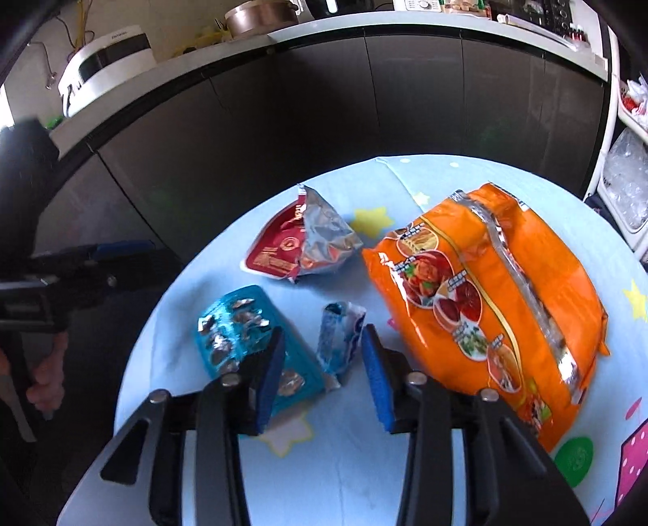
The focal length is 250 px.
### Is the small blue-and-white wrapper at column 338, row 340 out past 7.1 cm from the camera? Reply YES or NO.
YES.

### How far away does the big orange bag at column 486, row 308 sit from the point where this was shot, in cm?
Approximately 10.3 cm.

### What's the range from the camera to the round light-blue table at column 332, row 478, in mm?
Approximately 99 mm.

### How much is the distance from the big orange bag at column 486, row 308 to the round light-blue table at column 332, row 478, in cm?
Approximately 12.0 cm.

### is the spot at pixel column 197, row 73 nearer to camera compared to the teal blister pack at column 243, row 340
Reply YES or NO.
NO.

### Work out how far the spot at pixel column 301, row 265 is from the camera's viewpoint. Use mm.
Approximately 146 mm.

